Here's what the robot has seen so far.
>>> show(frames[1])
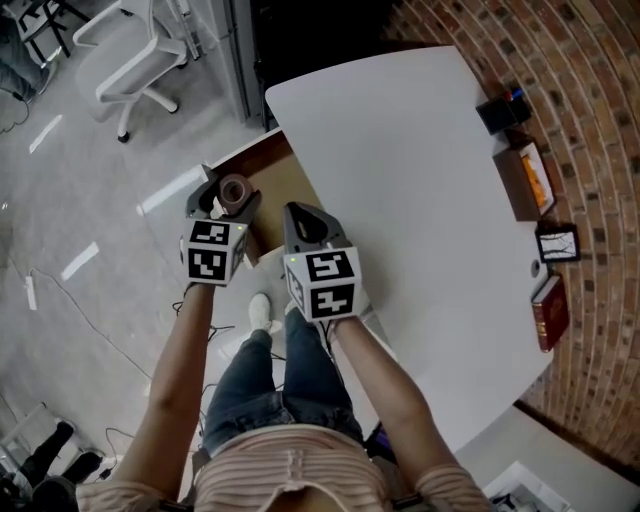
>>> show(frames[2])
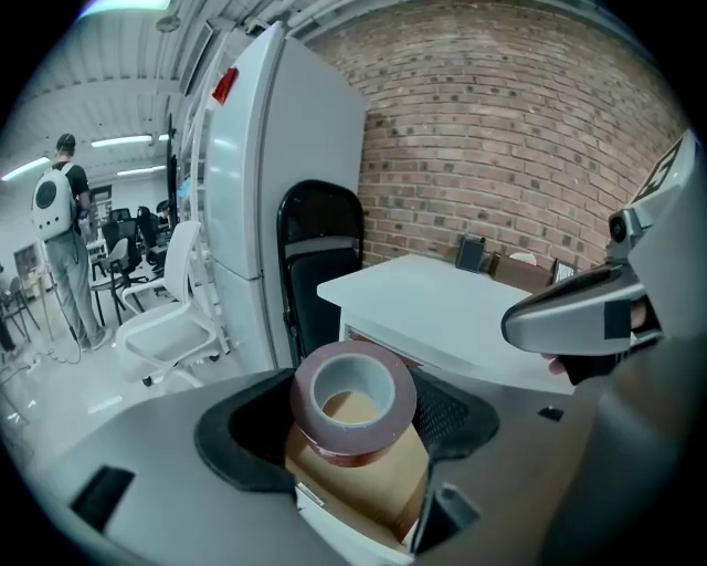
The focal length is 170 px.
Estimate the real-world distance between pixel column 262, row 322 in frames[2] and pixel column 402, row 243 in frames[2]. approximately 67.7 centimeters
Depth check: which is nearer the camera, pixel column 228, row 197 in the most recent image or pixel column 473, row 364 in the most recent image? pixel column 473, row 364 in the most recent image
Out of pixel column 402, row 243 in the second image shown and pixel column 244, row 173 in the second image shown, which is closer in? pixel column 244, row 173 in the second image shown
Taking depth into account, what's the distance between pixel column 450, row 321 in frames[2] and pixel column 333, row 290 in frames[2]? approximately 20.9 centimeters
